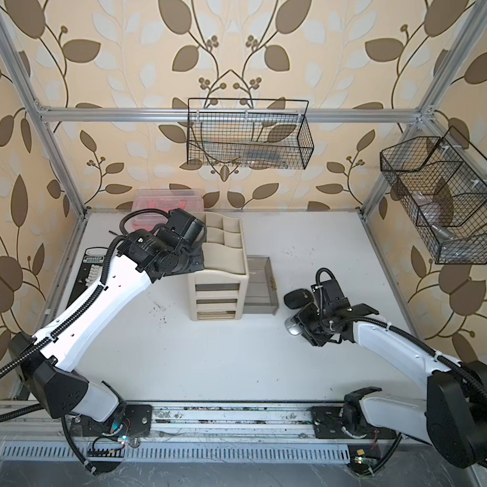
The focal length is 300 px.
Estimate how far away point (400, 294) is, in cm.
103.9
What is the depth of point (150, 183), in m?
1.166
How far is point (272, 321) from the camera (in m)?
0.928
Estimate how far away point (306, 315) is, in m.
0.800
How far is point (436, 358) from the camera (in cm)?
46.3
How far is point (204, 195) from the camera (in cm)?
121.2
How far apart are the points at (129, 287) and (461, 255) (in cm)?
71.8
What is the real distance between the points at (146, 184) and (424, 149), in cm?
95.8
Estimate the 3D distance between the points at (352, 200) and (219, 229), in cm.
72.1
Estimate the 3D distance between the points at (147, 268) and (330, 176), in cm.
92.8
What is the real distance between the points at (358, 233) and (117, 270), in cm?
102.2
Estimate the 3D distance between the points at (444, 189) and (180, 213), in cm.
76.0
